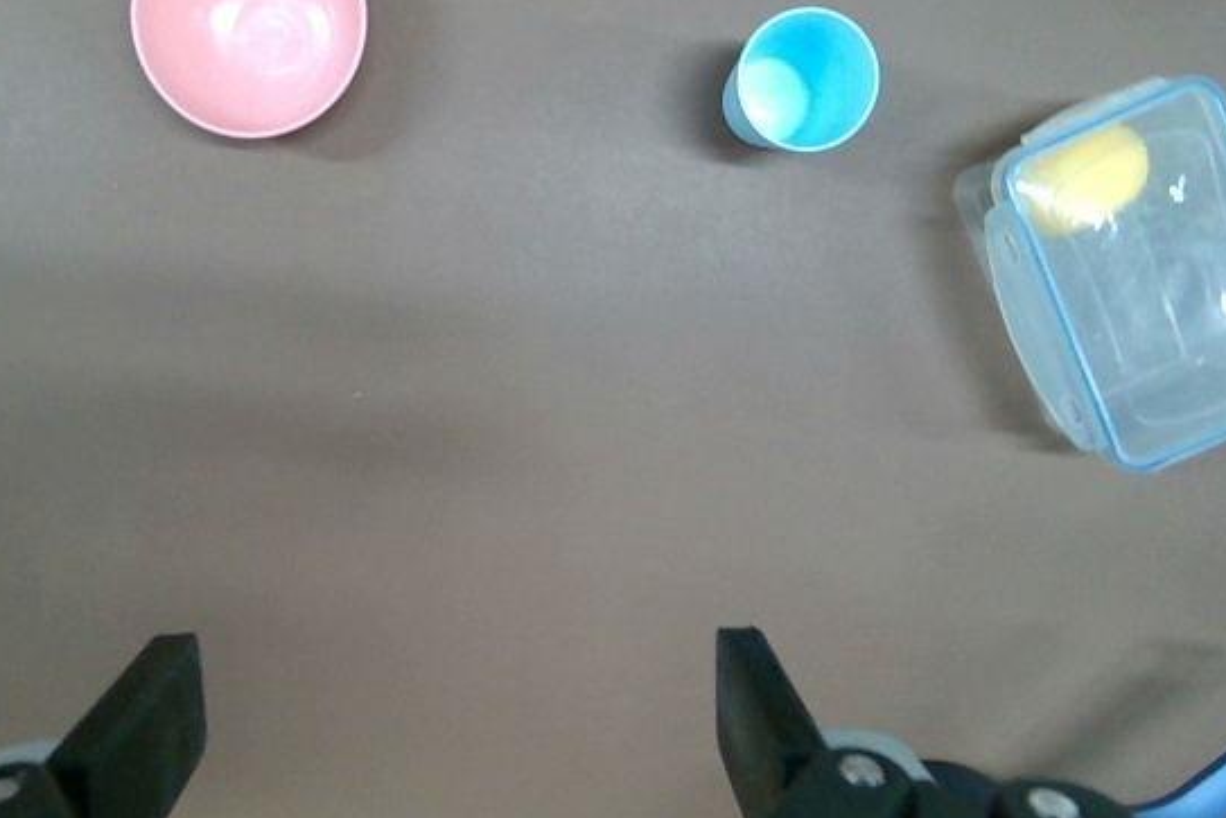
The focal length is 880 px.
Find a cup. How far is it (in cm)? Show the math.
Position in the image: (802, 86)
Edges: (794, 151), (811, 7)
Span in pixels = sqrt((811 - 794)^2 + (151 - 7)^2) = 145 px
Real span: about 8.3 cm
Depth = focal length * real span / span in pixels = 880 * 8.3 / 145 = 50.4 cm
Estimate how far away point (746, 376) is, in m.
0.561
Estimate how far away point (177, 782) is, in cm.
14.0
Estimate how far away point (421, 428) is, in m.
0.565
